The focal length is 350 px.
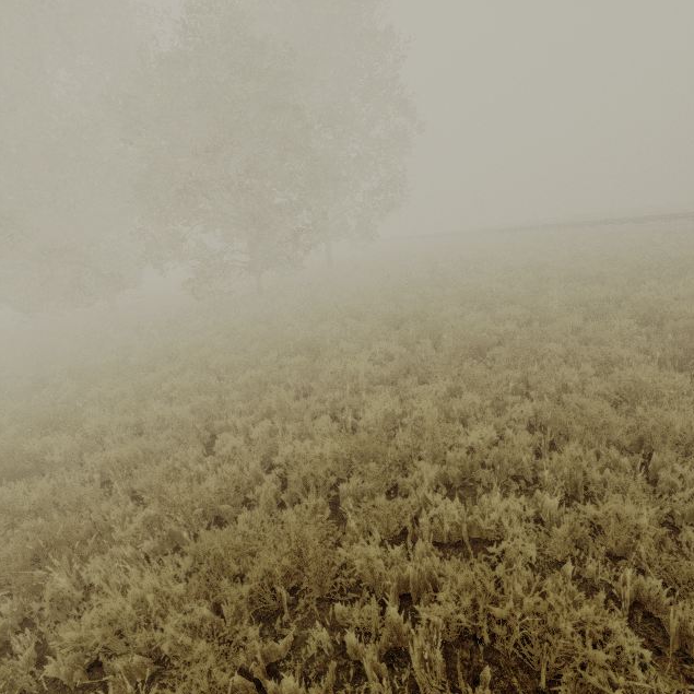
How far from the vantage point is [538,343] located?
6.71 metres

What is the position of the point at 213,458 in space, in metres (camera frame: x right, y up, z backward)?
(-1.99, -1.67, -5.22)

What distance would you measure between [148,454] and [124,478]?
54cm

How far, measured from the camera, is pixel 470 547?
11.3 ft

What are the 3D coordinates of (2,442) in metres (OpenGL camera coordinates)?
(-6.47, -1.79, -6.56)

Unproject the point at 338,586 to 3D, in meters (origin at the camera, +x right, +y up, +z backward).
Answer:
(-0.08, -2.13, -3.10)

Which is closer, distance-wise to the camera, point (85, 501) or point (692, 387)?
point (85, 501)

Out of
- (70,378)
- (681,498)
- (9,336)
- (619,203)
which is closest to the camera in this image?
(681,498)

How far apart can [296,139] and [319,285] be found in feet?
21.2

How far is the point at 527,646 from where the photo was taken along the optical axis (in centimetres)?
250

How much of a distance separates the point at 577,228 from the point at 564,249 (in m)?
7.90

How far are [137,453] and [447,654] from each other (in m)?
4.80

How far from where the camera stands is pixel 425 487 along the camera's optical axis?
404 cm

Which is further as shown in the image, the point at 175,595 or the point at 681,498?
the point at 681,498

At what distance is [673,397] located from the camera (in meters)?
4.49

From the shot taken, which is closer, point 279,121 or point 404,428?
point 404,428

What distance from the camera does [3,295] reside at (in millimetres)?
16200

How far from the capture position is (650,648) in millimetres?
2558

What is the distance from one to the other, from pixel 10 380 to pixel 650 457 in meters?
16.1

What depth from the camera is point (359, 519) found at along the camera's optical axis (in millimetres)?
3622

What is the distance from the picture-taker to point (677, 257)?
12.2 metres

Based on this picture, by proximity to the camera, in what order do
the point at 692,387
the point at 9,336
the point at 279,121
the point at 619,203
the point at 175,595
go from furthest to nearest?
the point at 619,203, the point at 9,336, the point at 279,121, the point at 692,387, the point at 175,595
